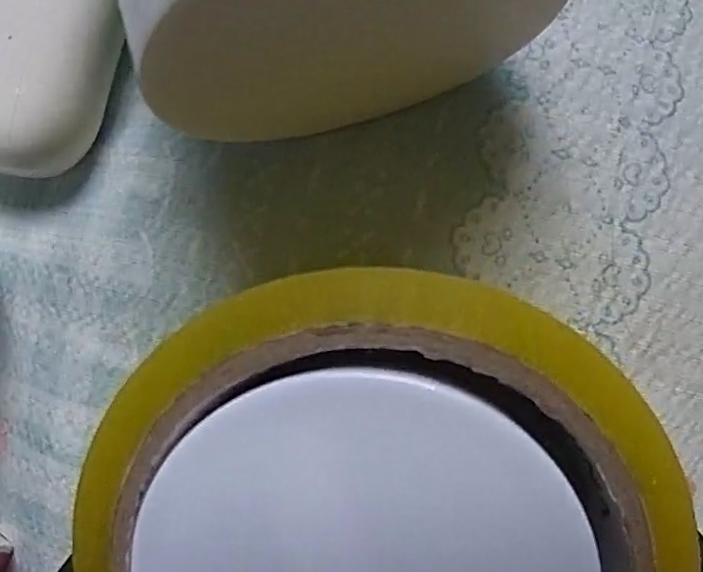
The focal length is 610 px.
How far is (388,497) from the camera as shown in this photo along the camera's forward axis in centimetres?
7.2

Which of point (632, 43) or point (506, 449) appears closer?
point (506, 449)

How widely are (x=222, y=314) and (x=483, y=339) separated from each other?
0.119 feet

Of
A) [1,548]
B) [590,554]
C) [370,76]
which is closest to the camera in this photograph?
[590,554]

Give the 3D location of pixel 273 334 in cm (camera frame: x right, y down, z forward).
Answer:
(-1.1, 0.7, 8.2)

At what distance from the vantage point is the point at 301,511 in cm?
7.3

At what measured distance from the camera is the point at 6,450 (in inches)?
4.76

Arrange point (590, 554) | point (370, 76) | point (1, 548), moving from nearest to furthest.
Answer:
point (590, 554)
point (370, 76)
point (1, 548)

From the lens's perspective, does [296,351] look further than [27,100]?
No

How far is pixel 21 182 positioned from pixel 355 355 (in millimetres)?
95

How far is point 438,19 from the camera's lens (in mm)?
83

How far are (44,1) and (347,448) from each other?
0.374 feet

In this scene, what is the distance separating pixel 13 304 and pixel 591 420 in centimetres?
12.0

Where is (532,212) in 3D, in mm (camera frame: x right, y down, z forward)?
(34, -14, 109)

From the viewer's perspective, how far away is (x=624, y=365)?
105 mm

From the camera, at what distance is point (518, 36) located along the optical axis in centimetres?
9.4

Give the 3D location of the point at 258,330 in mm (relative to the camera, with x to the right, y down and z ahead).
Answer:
(-13, 6, 83)

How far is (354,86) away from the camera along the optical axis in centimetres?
9.7

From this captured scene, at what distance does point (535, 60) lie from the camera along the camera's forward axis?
0.110 metres

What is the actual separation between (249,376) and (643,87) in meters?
0.093

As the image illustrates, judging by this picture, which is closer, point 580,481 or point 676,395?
point 580,481

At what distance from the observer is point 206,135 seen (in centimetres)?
9.7
